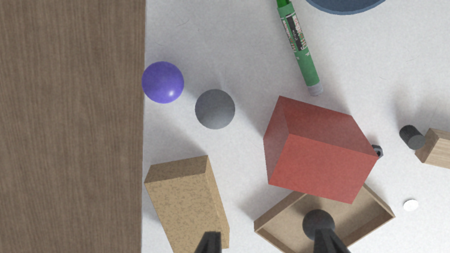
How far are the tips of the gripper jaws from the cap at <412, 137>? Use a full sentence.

The separation between the fingertips and the cap at <412, 137> measures 0.314 meters.

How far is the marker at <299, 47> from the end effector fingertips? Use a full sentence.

Measured from the fingertips, the marker at <299, 47> is 0.257 meters away.

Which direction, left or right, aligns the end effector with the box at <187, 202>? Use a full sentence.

With the gripper as reference, the box at <187, 202> sits to the left.

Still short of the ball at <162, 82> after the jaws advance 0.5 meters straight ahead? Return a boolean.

false

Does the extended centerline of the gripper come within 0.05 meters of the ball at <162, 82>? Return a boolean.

false

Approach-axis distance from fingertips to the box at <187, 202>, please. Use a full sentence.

Along where the gripper points, the separation between its tips and the box at <187, 202> is 0.237 meters.

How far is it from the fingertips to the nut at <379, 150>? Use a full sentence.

The straight-line distance between the gripper tips and the nut at <379, 150> is 0.322 meters.

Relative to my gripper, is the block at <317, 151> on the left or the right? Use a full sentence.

Compared with the jaws, the block at <317, 151> is off to the right.

